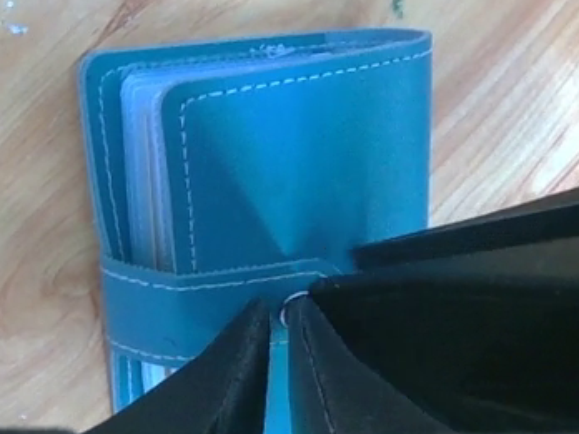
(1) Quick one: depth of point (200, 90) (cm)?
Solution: 13.3
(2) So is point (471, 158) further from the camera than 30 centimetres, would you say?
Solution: Nope.
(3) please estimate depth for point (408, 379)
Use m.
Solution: 0.132
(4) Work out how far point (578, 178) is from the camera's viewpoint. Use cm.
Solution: 23.6
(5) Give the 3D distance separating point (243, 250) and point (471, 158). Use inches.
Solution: 3.5
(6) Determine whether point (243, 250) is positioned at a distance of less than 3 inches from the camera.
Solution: Nope.
